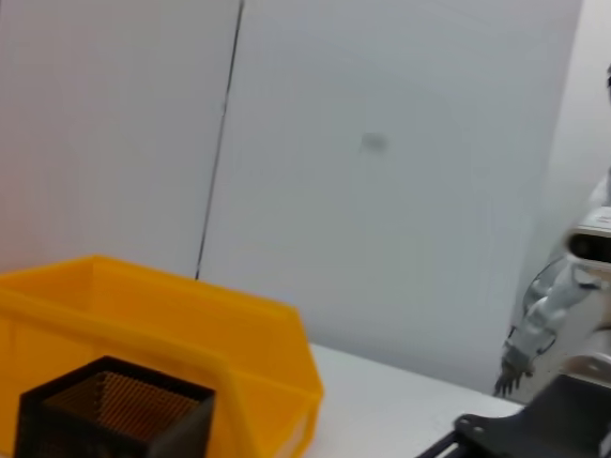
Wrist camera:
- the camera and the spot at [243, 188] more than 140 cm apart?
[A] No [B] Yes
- [A]
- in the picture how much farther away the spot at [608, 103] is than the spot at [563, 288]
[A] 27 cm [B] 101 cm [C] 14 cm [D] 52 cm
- [D]
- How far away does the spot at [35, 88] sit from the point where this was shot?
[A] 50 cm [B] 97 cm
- [A]
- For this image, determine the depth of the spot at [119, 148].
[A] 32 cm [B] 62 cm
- [B]
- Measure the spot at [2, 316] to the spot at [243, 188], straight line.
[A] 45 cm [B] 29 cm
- [A]
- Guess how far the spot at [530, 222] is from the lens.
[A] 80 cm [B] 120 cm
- [A]
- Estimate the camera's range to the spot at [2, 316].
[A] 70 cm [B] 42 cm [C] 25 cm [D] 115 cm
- [B]
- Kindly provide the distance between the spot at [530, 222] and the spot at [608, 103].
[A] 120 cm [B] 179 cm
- [B]
